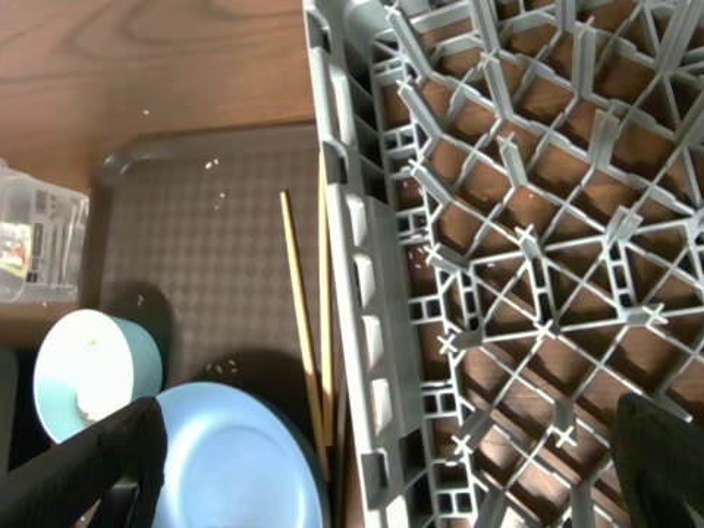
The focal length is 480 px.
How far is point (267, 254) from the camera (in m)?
0.414
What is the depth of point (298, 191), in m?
0.411
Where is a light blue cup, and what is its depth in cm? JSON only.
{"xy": [97, 352], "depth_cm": 45.0}
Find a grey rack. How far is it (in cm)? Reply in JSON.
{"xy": [423, 65], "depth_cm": 35.9}
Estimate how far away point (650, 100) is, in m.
0.315
